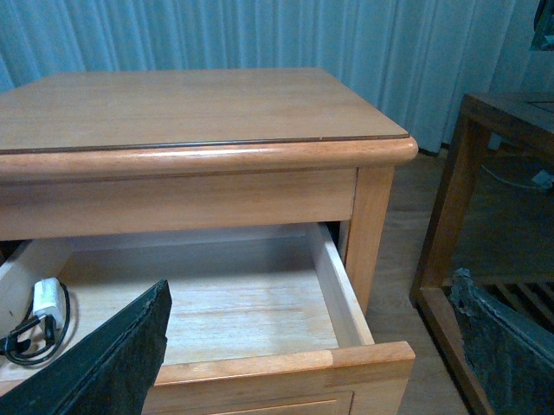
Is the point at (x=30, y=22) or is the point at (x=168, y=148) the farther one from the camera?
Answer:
The point at (x=30, y=22).
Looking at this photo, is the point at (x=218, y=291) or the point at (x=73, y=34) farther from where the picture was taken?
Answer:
The point at (x=73, y=34) lies farther out.
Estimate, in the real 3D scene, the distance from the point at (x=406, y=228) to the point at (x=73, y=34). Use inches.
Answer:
Roughly 52.0 inches.
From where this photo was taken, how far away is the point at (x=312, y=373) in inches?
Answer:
Roughly 8.8 inches.
